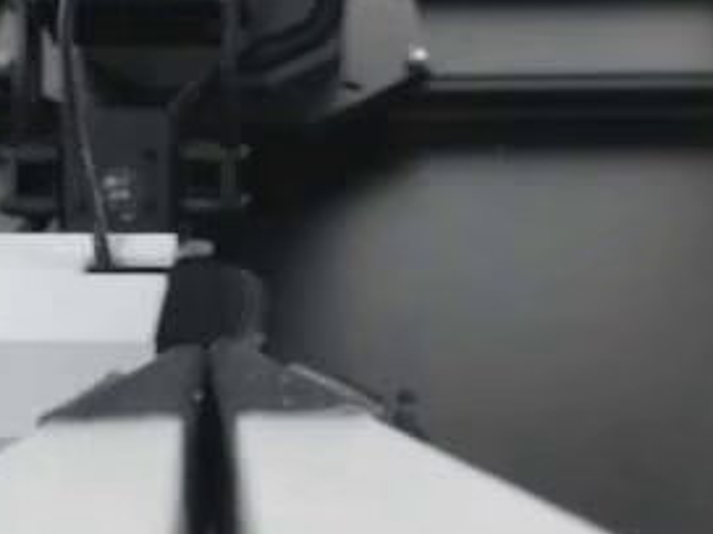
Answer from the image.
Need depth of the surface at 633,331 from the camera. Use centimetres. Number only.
62.7

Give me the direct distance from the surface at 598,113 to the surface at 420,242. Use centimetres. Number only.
13.9

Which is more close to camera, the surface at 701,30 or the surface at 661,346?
surface at 661,346

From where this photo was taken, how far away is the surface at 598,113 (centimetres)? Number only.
77.2

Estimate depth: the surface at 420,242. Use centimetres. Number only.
67.9

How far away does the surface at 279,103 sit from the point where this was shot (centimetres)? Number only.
72.9

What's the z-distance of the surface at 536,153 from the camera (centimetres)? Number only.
74.6

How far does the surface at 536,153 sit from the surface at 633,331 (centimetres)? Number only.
14.1

